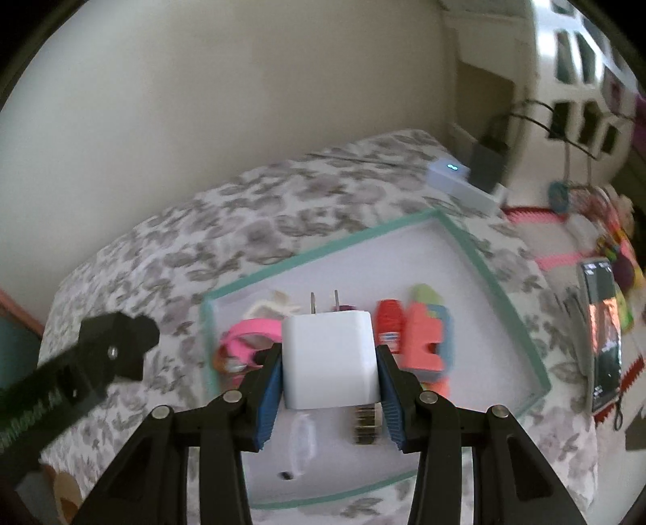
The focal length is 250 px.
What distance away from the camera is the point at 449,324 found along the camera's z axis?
191 mm

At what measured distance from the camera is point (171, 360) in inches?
10.31

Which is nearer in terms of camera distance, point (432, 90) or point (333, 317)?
point (333, 317)

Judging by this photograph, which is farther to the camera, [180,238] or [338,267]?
[180,238]

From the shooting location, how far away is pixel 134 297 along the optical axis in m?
0.34

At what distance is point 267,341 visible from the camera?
0.22 m

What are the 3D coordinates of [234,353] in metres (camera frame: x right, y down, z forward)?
(-0.083, 0.061, 0.203)

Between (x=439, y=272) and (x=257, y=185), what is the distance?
335 mm

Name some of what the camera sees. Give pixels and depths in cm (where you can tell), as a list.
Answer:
- white charger cube [329,359]: 9.9 cm
- blue light [453,167]: 29.5 cm
- red tube [389,323]: 21.2 cm
- phone [601,331]
- pink band [254,329]

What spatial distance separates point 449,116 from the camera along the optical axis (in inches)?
16.36

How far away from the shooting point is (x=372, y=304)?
24.6 centimetres

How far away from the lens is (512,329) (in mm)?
189

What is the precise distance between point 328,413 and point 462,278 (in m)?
0.19

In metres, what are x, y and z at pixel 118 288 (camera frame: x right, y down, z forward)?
(-0.422, 0.008, 0.369)

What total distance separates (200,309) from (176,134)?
14.71 inches

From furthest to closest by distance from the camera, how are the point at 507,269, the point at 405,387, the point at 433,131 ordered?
the point at 433,131
the point at 507,269
the point at 405,387

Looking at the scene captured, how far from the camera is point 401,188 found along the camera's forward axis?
0.33 m

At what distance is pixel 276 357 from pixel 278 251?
22.5 centimetres
